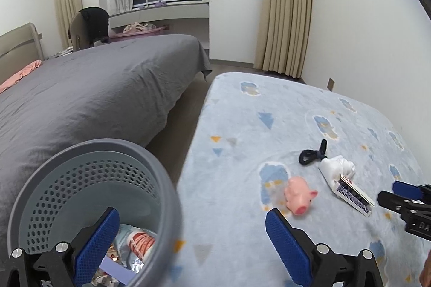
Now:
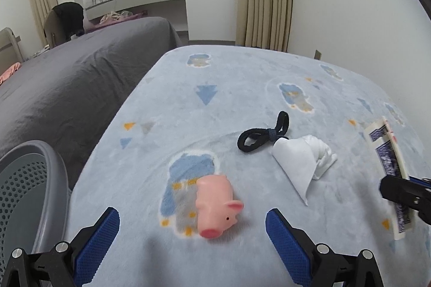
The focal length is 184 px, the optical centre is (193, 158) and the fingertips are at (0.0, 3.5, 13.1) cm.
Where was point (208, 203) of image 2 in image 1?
[300, 192]
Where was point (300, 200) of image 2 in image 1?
[336, 197]
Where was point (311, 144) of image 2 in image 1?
[342, 162]
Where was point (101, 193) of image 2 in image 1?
[211, 189]
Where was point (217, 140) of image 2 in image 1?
[284, 155]
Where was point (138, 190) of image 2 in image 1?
[241, 188]
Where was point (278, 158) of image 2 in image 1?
[322, 170]
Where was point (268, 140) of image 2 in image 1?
[315, 158]
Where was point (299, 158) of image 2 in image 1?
[335, 171]
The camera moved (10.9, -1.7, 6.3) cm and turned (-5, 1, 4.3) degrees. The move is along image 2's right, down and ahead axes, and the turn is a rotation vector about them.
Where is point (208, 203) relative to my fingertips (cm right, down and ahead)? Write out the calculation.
Match in image 1: (300, 192)
Lens distortion: too large to triangulate
Depth by eye ≈ 12.0 cm
Right of the camera = (x − centre x) × depth / focal length = (208 − 193) × 12.0 / 184 = 1.0 cm
Down from the camera = (y − centre y) × depth / focal length = (203 − 158) × 12.0 / 184 = 2.9 cm
From the fingertips = (right, down, depth) − fingertips = (1.0, 2.9, 12.0) − (0.0, 3.5, 13.1) = (1.0, -0.6, -1.1) cm
Would closing now pinch that exact spot? yes
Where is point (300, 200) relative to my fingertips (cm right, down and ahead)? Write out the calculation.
Match in image 1: (336, 197)
Lens distortion: too large to triangulate
Depth by eye ≈ 14.4 cm
Right of the camera ≈ 9.8 cm
Down from the camera ≈ 3.9 cm
From the fingertips = (right, down, depth) − fingertips = (9.8, 3.9, 14.4) − (0.0, 3.5, 13.1) = (9.8, 0.4, 1.3) cm
Would closing now pinch that exact spot? no
